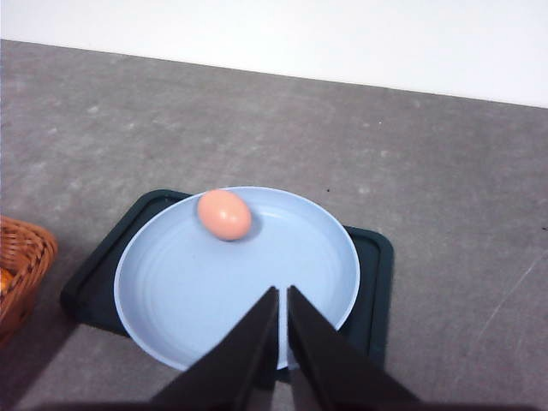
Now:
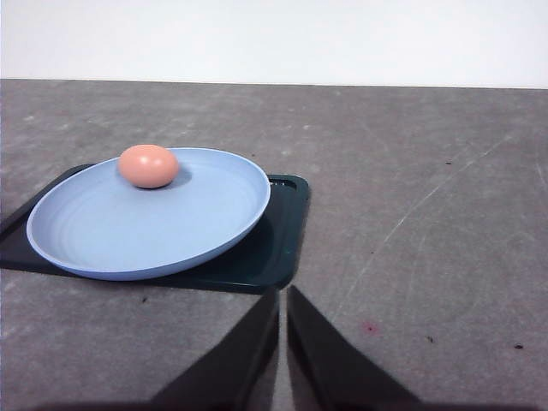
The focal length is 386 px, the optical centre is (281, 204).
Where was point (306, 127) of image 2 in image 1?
[383, 153]
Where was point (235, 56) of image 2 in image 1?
[307, 48]
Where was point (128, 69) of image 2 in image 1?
[191, 51]
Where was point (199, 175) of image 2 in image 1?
[278, 225]
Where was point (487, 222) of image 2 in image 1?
out of view
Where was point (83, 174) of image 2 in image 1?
[163, 216]
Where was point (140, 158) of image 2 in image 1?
[220, 211]
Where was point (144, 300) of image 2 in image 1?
hidden
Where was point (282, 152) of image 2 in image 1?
[360, 190]
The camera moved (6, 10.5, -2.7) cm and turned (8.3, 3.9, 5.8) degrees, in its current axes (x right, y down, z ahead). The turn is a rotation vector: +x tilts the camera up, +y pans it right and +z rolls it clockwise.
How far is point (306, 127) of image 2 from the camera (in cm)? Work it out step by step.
In image 1: (383, 153)
Lens distortion: small
Corrected for the turn = (383, 153) rotated by (-8.3, -3.9, -5.8) degrees = (352, 201)
Parallax in y = 201 − 127 = 74 px
Pixels from centre = 201 − 204 = -3 px
Depth = (focal length × move down − pixels from centre × move ahead) / parallax = (386 × 10.5 − (-3) × (-2.7)) / 74 = (4053 − 8.1) / 74 = 4044.9 / 74 = 54.7 cm
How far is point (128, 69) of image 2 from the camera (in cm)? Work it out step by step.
In image 1: (191, 51)
Lens distortion: small
Corrected for the turn = (191, 51) rotated by (-8.3, -3.9, -5.8) degrees = (155, 121)
Parallax in y = 121 − 69 = 52 px
Pixels from centre = 121 − 204 = -83 px
Depth = (focal length × move down − pixels from centre × move ahead) / parallax = (386 × 10.5 − (-83) × (-2.7)) / 52 = (4053 − 224.1) / 52 = 3828.9 / 52 = 73.6 cm
